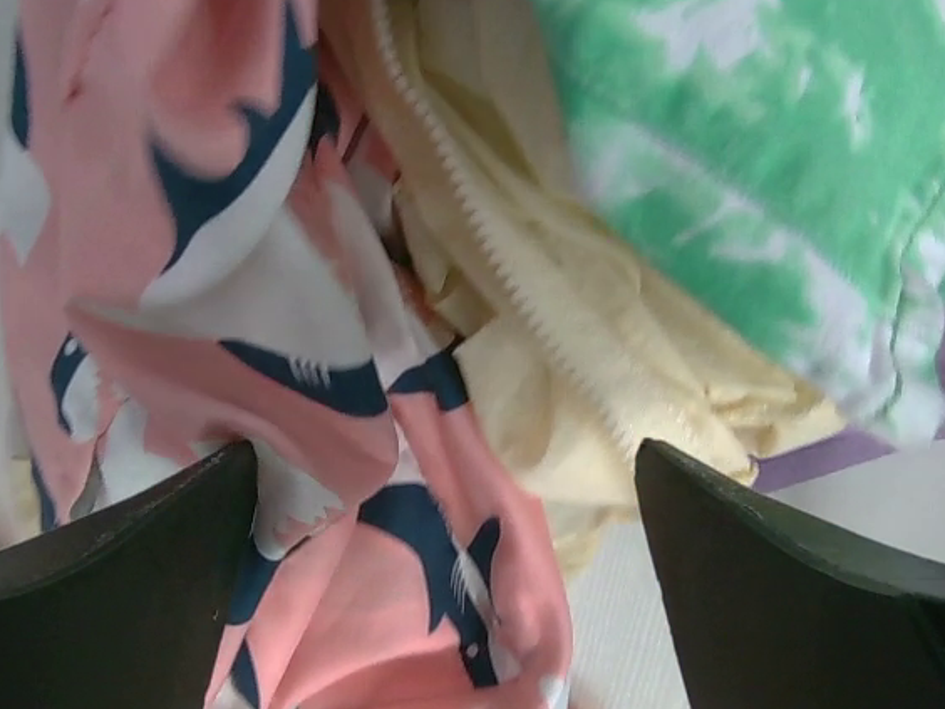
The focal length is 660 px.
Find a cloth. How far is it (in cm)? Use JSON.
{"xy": [201, 294], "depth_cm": 13.4}
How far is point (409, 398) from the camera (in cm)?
19.7
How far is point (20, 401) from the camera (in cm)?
19.7
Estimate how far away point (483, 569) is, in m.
0.207
